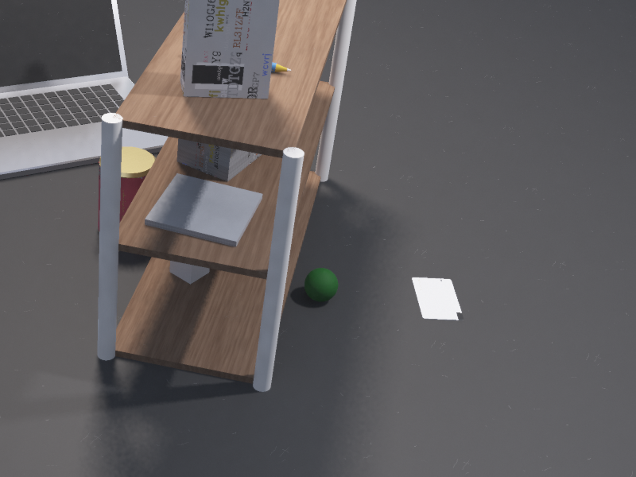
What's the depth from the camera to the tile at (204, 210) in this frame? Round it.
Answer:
4 ft.
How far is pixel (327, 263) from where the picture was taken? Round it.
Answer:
5 ft.
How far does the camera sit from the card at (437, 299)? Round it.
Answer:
5 ft.
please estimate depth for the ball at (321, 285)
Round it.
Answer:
4 ft.
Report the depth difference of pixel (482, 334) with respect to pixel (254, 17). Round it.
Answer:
1 ft.
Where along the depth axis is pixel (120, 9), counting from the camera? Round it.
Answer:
7 ft.
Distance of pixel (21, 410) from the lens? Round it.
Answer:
4 ft.
